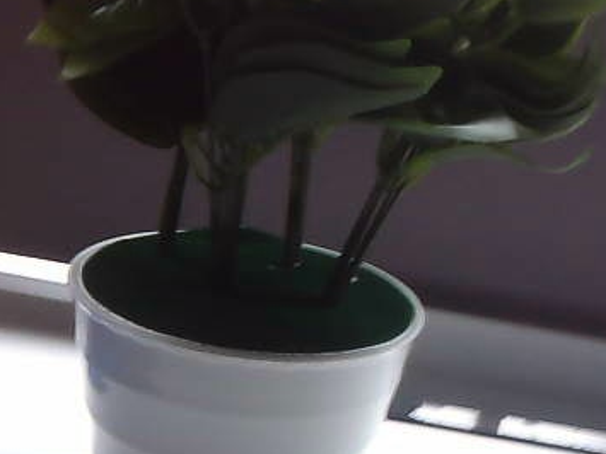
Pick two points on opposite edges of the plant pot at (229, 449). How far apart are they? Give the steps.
Physical span ≈ 12.4 cm
Edges: (87, 404), (370, 438)
Span in the image = sqrt((370 - 87)^2 + (438 - 404)^2) = 285 px
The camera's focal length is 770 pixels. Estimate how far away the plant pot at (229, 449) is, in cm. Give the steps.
Distance = focal length * physical span / span in the image = 770 * 12.4 / 285 = 33.5 cm
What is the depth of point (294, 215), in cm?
38.8
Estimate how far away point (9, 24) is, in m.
0.585
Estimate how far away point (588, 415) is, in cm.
61.2
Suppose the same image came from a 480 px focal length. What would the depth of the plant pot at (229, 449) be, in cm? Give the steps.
Distance = focal length * physical span / span in the image = 480 * 12.4 / 285 = 20.9 cm
